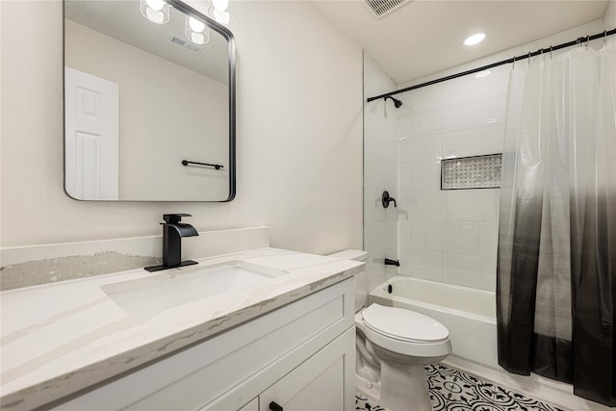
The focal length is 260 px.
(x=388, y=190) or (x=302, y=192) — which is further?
(x=388, y=190)

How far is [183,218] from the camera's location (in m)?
0.99

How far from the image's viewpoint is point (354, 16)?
5.52 feet

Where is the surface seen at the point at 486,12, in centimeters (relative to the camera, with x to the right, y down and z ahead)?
(114, -123, 164)

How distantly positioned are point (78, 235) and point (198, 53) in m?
0.79

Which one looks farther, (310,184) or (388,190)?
(388,190)

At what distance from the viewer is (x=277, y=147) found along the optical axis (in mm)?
1342

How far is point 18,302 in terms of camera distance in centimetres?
54

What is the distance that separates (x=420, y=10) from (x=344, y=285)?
1.76 m

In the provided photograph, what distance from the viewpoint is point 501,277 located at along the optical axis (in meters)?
1.59

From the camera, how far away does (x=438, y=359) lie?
128cm

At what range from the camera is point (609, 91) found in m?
1.36

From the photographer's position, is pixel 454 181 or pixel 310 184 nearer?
pixel 310 184

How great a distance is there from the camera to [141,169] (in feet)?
2.87

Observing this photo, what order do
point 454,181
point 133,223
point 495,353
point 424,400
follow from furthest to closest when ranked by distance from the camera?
1. point 454,181
2. point 495,353
3. point 424,400
4. point 133,223

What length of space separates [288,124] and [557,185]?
5.23 feet

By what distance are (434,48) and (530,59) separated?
0.64 metres

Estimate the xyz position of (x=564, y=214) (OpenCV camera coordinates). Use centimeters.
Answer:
(145, 5, 146)

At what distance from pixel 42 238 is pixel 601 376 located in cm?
235

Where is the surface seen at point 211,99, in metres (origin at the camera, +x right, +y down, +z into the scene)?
(-0.40, -0.44, 1.07)

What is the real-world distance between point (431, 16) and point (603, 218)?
4.98 feet

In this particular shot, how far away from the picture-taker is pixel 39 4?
2.28ft

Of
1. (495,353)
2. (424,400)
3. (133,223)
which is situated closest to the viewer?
(133,223)
